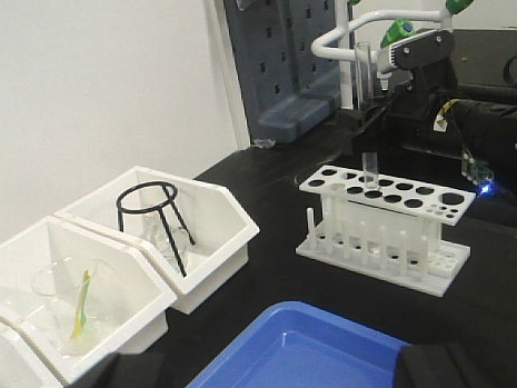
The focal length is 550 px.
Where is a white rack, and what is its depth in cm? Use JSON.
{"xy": [385, 222], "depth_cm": 69.8}
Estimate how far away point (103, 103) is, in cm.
84.1
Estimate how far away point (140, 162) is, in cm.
92.6
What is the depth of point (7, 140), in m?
0.73
